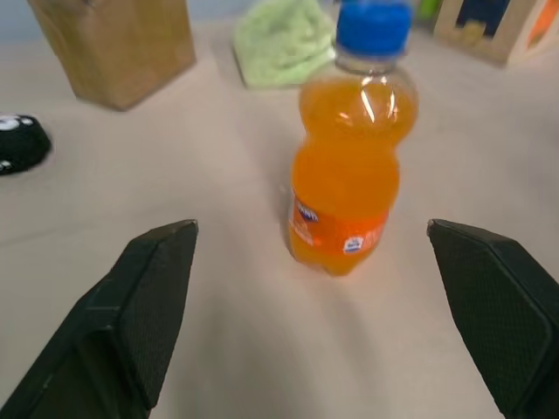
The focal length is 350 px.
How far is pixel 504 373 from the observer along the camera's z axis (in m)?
0.067

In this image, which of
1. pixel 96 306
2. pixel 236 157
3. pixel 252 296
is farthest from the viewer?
pixel 236 157

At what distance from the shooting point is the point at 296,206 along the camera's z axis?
0.635 feet

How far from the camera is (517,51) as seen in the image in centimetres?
41.1

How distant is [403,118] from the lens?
0.142 m

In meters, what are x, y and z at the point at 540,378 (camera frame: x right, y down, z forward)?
(0.046, 0.029, 0.059)

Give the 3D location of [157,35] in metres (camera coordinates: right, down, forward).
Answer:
(-0.126, -0.182, 0.352)

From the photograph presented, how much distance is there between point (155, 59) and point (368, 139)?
0.303m

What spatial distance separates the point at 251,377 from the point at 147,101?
310mm

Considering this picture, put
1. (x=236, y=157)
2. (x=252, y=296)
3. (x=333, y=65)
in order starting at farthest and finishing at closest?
(x=236, y=157), (x=252, y=296), (x=333, y=65)

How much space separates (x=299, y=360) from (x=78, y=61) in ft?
1.077

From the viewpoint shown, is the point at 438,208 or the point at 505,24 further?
the point at 505,24

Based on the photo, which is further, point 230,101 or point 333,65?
point 230,101

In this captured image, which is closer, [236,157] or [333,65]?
[333,65]

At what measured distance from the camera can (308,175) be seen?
174 millimetres

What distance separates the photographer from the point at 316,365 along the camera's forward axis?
0.608 ft

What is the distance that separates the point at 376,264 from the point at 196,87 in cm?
29.0

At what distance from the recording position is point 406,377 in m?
0.179

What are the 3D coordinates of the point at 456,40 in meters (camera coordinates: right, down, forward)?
(0.238, -0.229, 0.457)

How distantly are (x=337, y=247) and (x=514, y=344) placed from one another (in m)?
0.126

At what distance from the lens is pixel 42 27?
1.000 feet

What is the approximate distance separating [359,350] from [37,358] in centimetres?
16.8

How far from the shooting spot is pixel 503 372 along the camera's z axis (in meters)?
0.068
